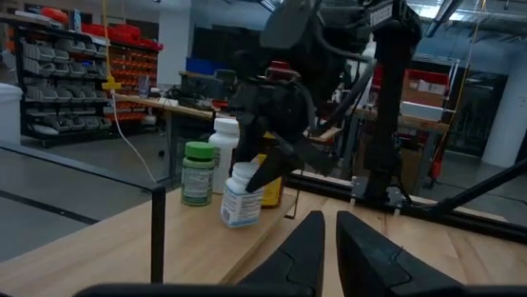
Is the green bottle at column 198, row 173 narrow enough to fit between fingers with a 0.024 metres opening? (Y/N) N
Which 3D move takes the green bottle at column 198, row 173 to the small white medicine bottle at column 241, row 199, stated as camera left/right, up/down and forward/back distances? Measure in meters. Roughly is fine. right 0.07, down 0.04, back 0.04
